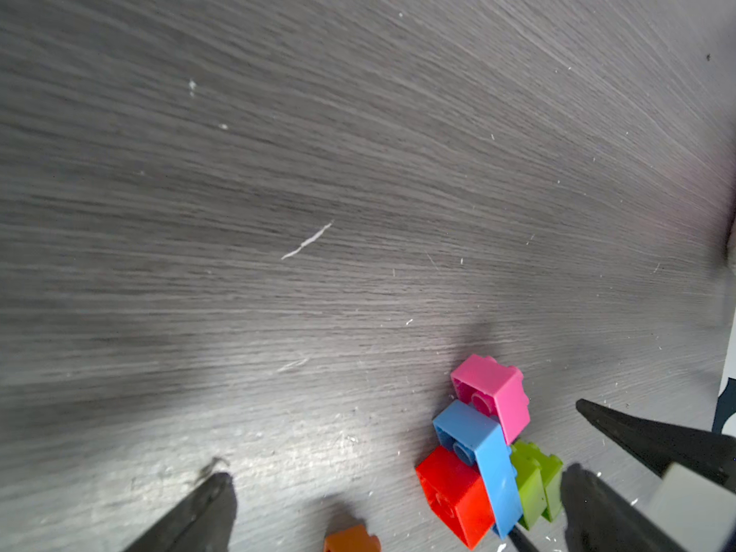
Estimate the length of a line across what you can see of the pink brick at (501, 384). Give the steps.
Real size ≈ 2.7 cm
Opposite edges: (479, 410), (517, 368)
Size in pixels = √((517 − 479)² + (410 − 368)²) = 57 px
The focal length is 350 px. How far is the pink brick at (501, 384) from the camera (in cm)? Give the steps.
Depth = focal length × real size ÷ size in pixels = 350 × 2.7 ÷ 57 = 16.6 cm
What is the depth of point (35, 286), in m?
0.092
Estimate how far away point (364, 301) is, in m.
0.151
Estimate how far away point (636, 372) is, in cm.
33.3
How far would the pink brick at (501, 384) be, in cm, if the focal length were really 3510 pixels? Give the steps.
Depth = focal length × real size ÷ size in pixels = 3510 × 2.7 ÷ 57 = 166.3 cm
